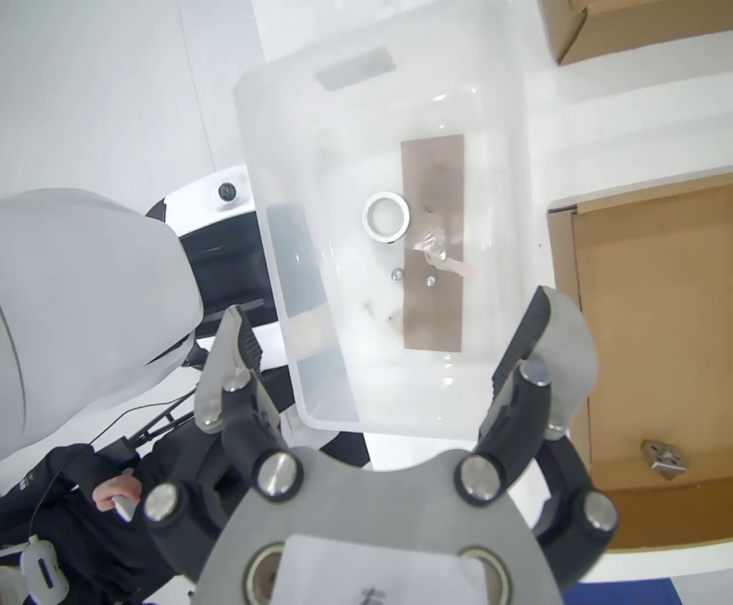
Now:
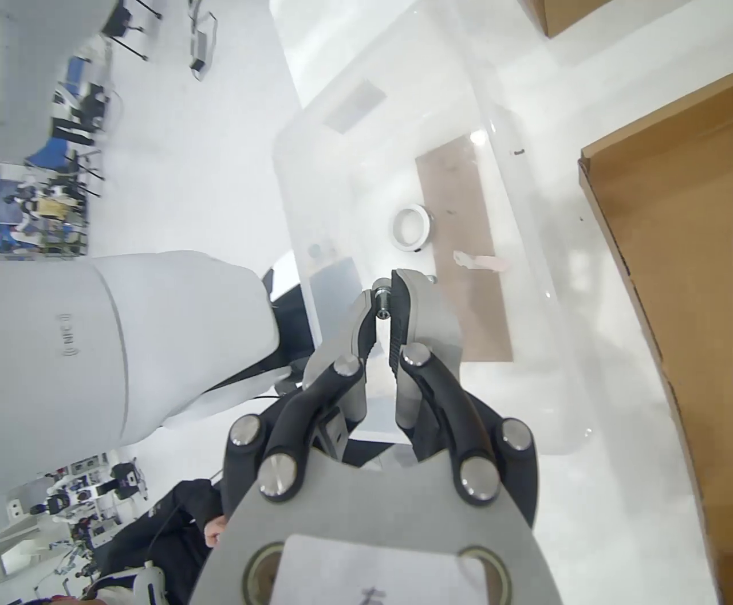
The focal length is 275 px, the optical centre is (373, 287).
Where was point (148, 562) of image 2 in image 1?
[32, 537]
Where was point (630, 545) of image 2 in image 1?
[519, 487]
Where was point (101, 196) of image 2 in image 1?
out of view
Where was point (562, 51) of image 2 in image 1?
[565, 83]
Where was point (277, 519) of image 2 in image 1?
on the gripper
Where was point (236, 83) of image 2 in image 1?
out of view
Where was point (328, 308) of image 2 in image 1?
[294, 295]
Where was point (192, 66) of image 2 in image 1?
out of view
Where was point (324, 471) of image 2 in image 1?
on the gripper
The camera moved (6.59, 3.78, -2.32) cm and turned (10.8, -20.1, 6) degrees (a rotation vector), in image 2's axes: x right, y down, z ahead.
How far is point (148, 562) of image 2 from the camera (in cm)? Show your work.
Match in image 1: (32, 537)
Lens distortion: too large to triangulate
Depth ≈ 68.9 cm
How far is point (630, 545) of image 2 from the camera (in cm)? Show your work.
Match in image 1: (519, 487)
Lens distortion: too large to triangulate
Depth ≈ 20.3 cm
